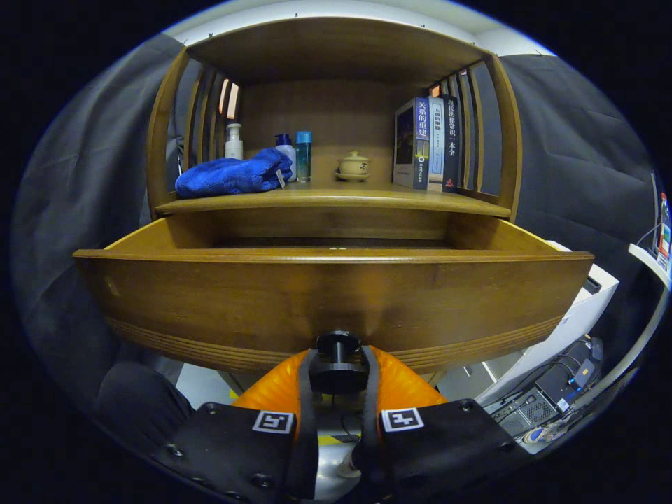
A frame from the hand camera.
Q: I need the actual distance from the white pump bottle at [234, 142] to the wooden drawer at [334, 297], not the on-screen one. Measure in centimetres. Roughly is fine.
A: about 53cm
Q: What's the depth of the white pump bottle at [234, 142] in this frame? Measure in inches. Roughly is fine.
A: about 18in
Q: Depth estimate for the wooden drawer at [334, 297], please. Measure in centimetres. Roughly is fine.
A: about 14cm
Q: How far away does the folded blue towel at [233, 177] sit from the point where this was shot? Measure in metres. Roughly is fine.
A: about 0.30m
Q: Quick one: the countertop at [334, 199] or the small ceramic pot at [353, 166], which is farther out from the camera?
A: the small ceramic pot
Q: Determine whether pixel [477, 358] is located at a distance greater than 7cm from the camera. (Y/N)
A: Y
